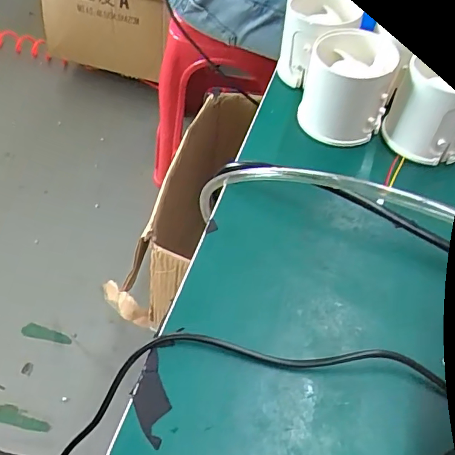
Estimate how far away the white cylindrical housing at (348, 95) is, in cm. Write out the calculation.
Opposite edges: (361, 29), (331, 145)
Real size ≈ 7.9 cm
Apparent size = √((361 − 331)² + (145 − 29)²) = 120 px
Focal length ≈ 480 px
Depth = focal length × real size ÷ apparent size = 480 × 7.9 ÷ 120 = 31.6 cm
